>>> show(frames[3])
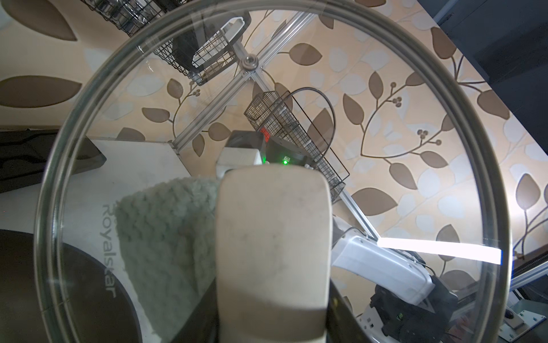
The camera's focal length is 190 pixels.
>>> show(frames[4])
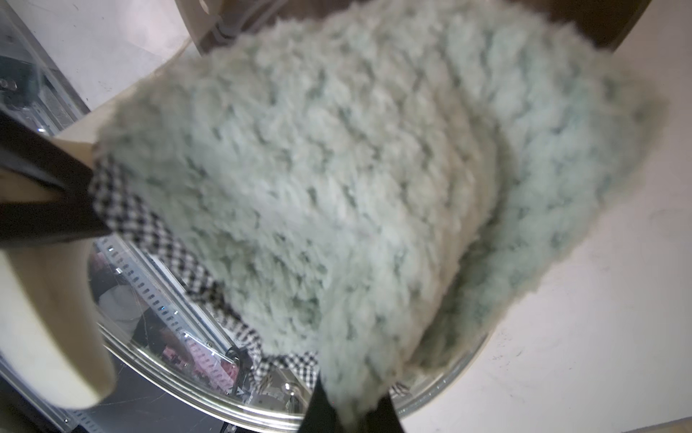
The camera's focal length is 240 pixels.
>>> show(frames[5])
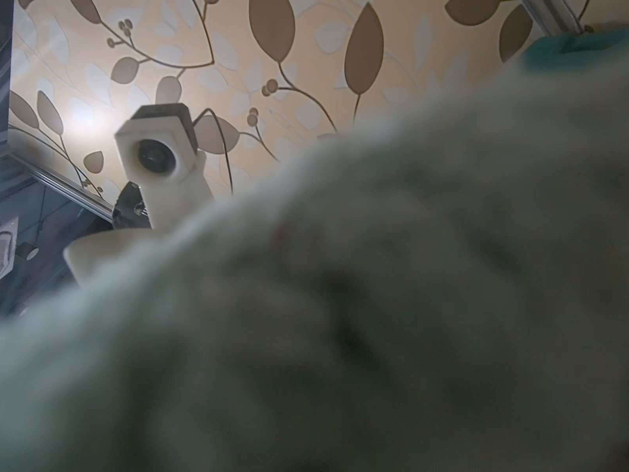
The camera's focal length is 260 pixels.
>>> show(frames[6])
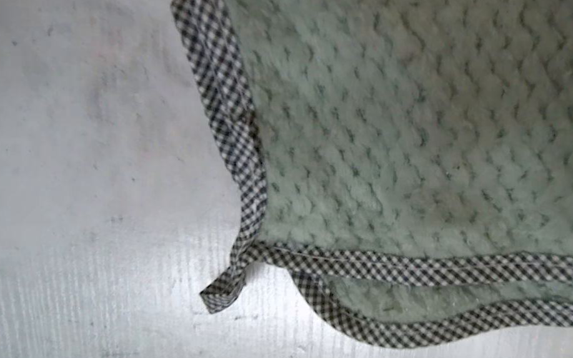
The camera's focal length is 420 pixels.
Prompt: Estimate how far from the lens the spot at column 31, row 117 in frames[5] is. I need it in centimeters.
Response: 70.5 cm

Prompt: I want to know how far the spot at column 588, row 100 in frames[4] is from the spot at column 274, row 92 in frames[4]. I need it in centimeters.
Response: 6.8 cm

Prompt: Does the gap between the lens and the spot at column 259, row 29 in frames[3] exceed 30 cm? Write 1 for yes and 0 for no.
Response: 1

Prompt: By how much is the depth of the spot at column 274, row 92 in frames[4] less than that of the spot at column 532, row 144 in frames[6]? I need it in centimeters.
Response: 6.2 cm

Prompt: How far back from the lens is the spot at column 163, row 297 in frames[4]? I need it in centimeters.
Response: 37.1 cm

